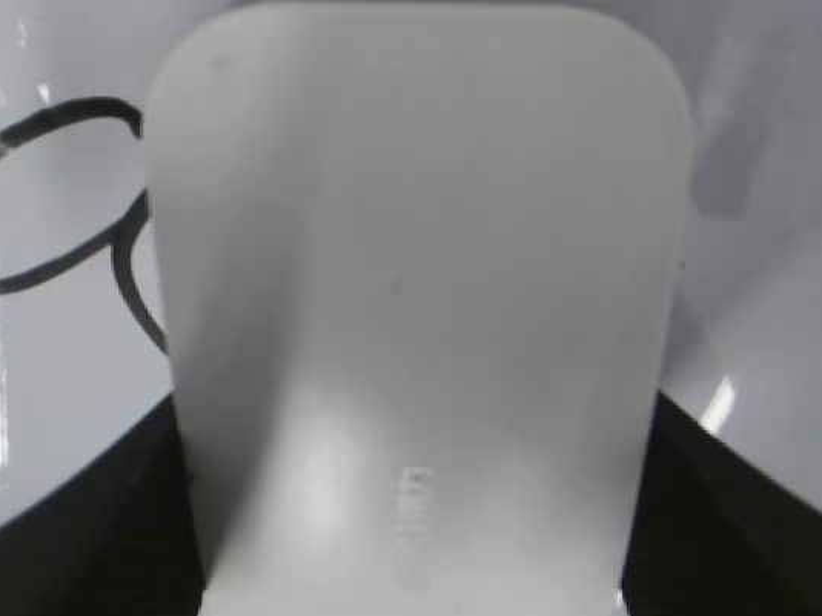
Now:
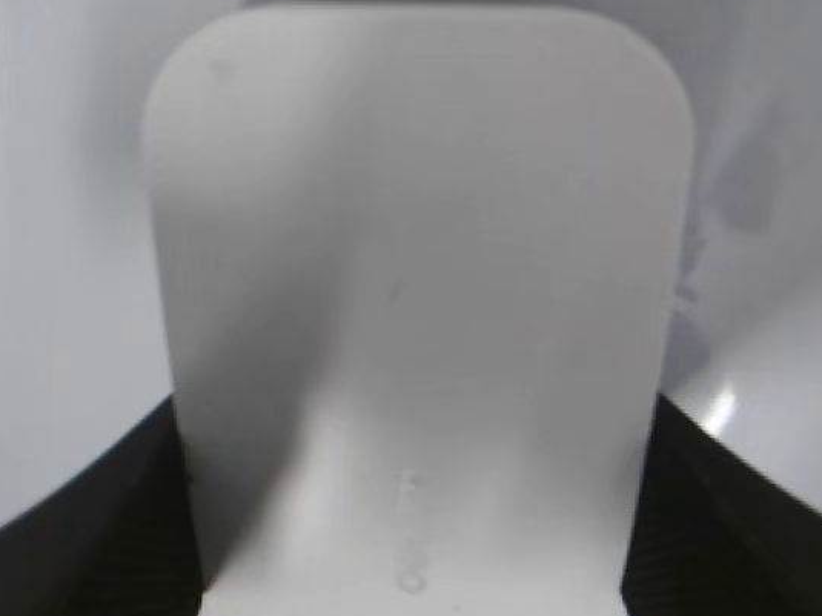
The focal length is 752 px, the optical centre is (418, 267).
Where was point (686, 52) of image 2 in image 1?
out of view
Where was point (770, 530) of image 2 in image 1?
on the gripper
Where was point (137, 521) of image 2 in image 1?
on the gripper
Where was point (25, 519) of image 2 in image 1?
on the gripper
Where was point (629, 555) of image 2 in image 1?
on the gripper
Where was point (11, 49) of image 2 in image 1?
out of view
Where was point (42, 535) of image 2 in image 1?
on the gripper
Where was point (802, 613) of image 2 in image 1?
on the gripper
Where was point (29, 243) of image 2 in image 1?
out of view
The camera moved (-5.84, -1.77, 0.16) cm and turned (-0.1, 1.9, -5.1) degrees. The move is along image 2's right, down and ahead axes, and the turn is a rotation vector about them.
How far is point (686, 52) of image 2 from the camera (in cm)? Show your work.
Same point in image 1: out of view, so can't triangulate
Depth ≈ 10.9 cm
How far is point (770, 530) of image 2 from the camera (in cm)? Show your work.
Same point in image 1: it moves with the camera, so can't triangulate
Depth ≈ 7.7 cm
